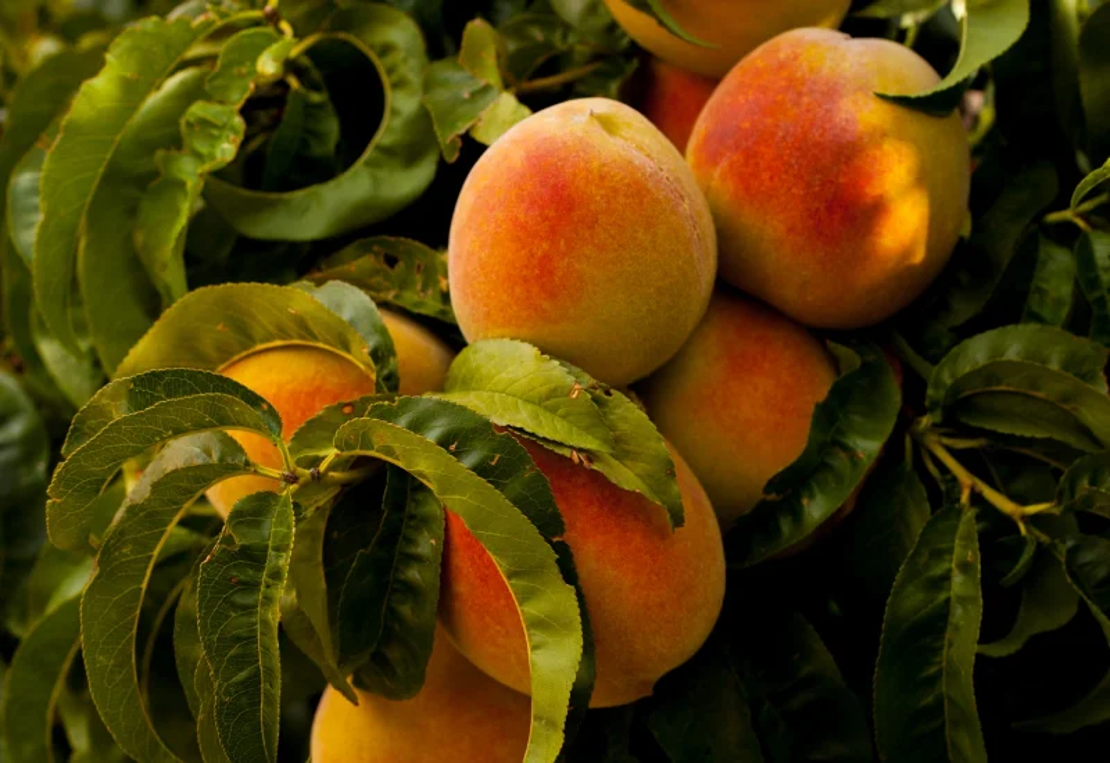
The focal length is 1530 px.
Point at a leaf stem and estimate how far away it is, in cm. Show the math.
Pixel: (978, 483)
Edge pixels: (919, 437), (1026, 516)
Size in pixels = sqrt((1026 - 919)**2 + (516 - 437)**2) = 133 px
True size ~ 3.3 cm
Depth = focal length * true size / size in pixels = 1530 * 3.3 / 133 = 38.0 cm
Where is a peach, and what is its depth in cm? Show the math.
Pixel: (831, 176)
Edge pixels: (787, 32), (876, 321)
Size in pixels = sqrt((876 - 787)**2 + (321 - 32)**2) = 302 px
True size ~ 7.5 cm
Depth = focal length * true size / size in pixels = 1530 * 7.5 / 302 = 38.0 cm
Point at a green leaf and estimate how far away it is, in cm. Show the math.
Pixel: (96, 151)
Edge pixels: (43, 315), (154, 18)
Size in pixels = sqrt((154 - 43)**2 + (315 - 18)**2) = 317 px
True size ~ 8.5 cm
Depth = focal length * true size / size in pixels = 1530 * 8.5 / 317 = 41.0 cm
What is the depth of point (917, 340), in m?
0.405
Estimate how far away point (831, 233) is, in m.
0.379
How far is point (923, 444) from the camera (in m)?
0.392
